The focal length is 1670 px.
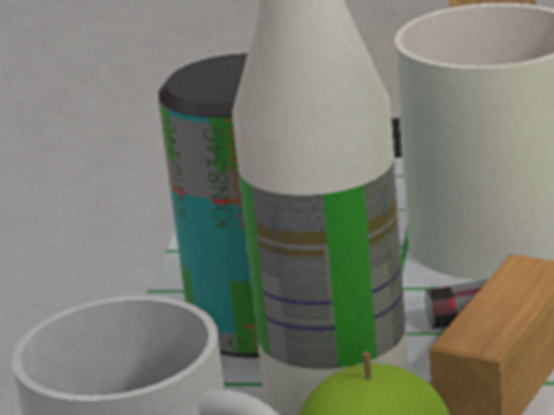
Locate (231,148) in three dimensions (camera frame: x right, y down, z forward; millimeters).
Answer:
(-19, -25, 694)

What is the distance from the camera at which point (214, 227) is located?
0.71m

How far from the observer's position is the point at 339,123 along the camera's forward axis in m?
0.61

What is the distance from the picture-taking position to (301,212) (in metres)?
0.62

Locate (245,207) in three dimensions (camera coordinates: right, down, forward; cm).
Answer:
(-1.2, 0.0, 64.2)

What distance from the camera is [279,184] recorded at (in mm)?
620

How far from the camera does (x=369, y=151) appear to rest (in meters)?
0.62

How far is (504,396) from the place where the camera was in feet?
2.15

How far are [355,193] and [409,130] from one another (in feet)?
0.55

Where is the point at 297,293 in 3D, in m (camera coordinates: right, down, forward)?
(0.008, 0.033, 0.638)

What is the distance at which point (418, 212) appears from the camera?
0.80 metres

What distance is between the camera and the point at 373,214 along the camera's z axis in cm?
62.9

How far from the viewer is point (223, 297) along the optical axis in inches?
28.62
